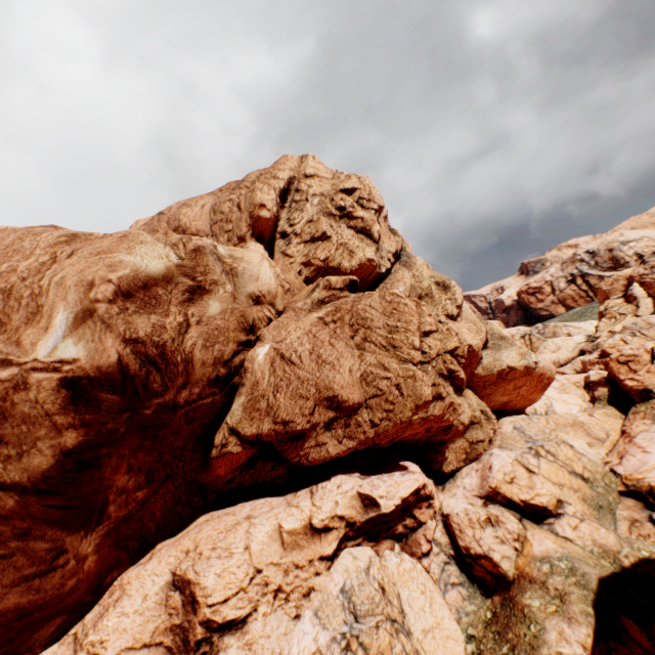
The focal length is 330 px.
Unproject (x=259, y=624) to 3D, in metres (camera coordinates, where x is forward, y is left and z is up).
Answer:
(12.31, 2.56, -11.18)

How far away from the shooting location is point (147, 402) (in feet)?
39.9

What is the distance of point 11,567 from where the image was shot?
9898 mm

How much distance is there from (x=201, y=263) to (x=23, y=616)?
44.2 ft

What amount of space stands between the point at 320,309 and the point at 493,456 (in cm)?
1423

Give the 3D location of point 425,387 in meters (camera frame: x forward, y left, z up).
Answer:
(16.38, -4.89, -2.99)

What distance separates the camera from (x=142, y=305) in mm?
12195

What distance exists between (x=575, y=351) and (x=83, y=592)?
45456 millimetres

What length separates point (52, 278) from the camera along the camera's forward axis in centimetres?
1053

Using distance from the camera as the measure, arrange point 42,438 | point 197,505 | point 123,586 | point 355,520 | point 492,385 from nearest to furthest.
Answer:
point 42,438, point 123,586, point 355,520, point 197,505, point 492,385

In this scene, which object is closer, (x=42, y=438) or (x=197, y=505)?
(x=42, y=438)

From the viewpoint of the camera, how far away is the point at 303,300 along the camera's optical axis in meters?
19.5

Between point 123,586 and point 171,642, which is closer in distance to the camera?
point 171,642

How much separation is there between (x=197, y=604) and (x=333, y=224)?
69.3 feet

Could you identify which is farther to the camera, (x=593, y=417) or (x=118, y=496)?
(x=593, y=417)

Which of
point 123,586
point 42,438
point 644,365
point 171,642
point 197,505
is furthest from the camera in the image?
point 644,365

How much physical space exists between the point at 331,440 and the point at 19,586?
1171 centimetres

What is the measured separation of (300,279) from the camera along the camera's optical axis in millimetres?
22703

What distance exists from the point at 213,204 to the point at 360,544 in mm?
23556

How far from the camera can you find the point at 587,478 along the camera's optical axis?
19344 mm

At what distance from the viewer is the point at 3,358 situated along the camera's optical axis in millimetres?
9203

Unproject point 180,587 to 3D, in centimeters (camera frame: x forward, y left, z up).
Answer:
(1245, 558, -990)

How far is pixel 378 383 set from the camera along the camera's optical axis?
16.4m
